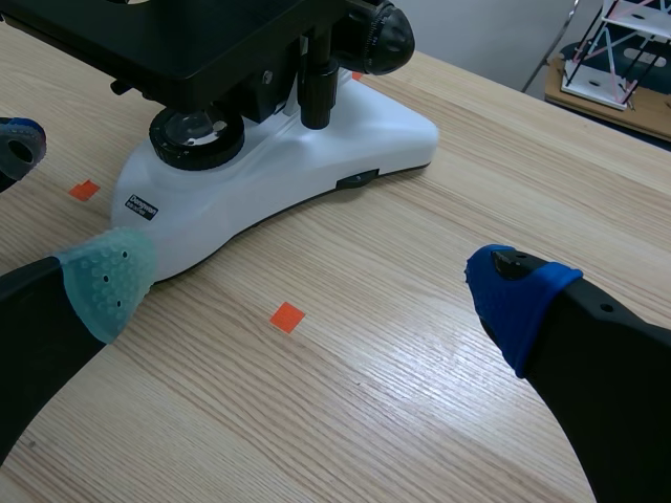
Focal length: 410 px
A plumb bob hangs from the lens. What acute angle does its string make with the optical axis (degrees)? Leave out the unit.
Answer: 33
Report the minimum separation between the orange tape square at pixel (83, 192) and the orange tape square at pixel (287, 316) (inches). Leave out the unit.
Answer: 7.7
